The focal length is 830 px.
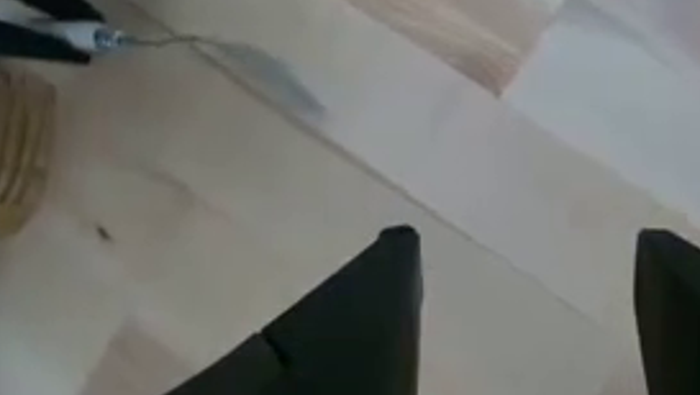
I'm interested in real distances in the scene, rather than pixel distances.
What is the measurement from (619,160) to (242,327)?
0.143 m

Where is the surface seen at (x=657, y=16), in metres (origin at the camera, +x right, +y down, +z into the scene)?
(0.100, -0.058, 0.258)

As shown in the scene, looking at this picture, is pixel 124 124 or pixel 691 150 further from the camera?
pixel 124 124

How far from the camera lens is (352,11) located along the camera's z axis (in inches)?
11.51

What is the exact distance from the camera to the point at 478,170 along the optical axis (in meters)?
0.278

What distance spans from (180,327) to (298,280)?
1.90 inches

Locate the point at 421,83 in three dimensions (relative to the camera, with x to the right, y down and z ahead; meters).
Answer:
(0.025, -0.039, 0.284)

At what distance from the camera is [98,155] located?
32.6 centimetres

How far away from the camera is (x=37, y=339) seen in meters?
0.334

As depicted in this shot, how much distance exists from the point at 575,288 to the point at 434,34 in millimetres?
97

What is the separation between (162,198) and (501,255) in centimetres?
12.6

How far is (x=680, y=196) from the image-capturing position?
0.841 ft

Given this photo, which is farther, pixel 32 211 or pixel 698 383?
pixel 32 211

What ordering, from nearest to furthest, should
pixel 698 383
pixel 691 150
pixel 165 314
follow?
pixel 698 383 < pixel 691 150 < pixel 165 314

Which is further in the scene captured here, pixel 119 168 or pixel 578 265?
pixel 119 168

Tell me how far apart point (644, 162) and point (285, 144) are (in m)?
0.124

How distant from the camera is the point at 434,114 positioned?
283mm

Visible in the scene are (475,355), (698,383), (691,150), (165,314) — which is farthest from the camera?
(165,314)

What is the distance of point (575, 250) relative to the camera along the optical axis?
0.878 ft

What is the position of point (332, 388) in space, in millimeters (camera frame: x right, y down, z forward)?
(-1, 15, 68)

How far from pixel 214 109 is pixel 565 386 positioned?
156 millimetres

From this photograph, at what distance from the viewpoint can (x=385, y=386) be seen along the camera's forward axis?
0.083 meters

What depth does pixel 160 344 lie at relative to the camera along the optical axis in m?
0.317
